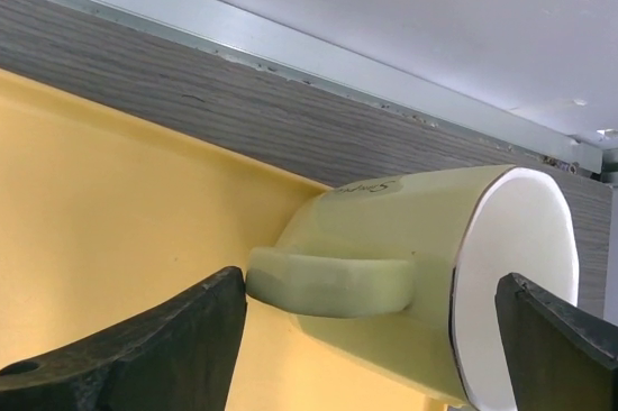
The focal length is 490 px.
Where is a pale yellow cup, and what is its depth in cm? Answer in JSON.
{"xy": [387, 263], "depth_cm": 14.1}
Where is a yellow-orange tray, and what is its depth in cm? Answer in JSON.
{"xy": [82, 210], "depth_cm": 18.8}
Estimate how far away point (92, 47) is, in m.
0.19
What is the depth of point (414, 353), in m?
0.15
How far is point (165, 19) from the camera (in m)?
0.22
